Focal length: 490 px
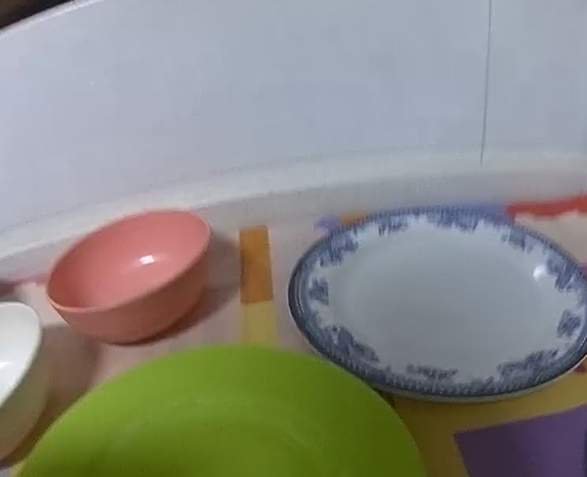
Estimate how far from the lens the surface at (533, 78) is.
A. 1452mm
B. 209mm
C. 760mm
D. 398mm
D
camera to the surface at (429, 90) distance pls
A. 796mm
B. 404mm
B
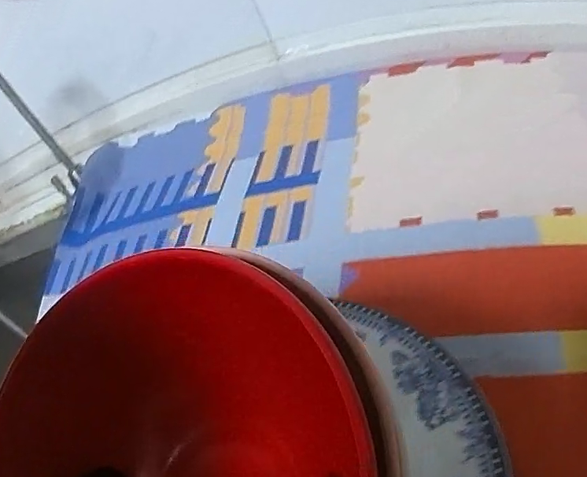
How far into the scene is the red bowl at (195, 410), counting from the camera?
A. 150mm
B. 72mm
A
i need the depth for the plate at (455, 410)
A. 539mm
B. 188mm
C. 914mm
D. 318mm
B
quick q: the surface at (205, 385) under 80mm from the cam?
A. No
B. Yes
A
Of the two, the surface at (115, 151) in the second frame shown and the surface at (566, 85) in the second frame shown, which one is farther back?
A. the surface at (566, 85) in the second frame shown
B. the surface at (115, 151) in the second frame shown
B
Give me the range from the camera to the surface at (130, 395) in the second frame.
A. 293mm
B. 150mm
B
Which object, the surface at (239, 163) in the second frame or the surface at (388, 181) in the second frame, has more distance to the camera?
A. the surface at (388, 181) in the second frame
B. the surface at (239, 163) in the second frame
B
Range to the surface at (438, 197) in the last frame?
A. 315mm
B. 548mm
A
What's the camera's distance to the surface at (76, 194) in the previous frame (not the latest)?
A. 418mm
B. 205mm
A
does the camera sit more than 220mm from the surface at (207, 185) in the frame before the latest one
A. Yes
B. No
A
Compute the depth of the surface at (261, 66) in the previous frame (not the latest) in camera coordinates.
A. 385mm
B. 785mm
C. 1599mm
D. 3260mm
A
